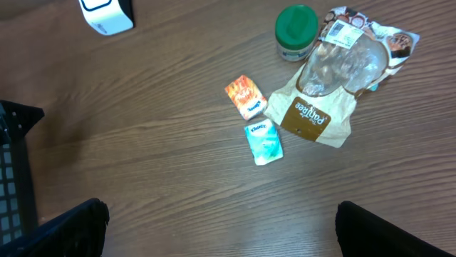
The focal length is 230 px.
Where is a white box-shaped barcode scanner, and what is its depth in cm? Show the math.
Position in the image: (108, 16)
Edge pixels: (85, 17), (132, 17)
Span in the image = 132 - 85 = 47 px
Actual span ≈ 9.6 cm
Depth = focal length * actual span / span in the image = 230 * 9.6 / 47 = 47.0 cm
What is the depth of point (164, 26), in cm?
51.4
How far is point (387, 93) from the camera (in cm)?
39.6
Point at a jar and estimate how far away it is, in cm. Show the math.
Position in the image: (296, 23)
Edge pixels: (275, 33), (316, 33)
Span in the image = 316 - 275 = 41 px
Actual span ≈ 6.2 cm
Depth = focal length * actual span / span in the image = 230 * 6.2 / 41 = 34.8 cm
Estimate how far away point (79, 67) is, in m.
0.567
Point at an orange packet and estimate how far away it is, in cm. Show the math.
Position in the image: (243, 91)
Edge pixels: (234, 80), (258, 113)
Span in the image = sqrt((258 - 234)^2 + (113 - 80)^2) = 41 px
Actual span ≈ 7.8 cm
Depth = focal length * actual span / span in the image = 230 * 7.8 / 41 = 43.8 cm
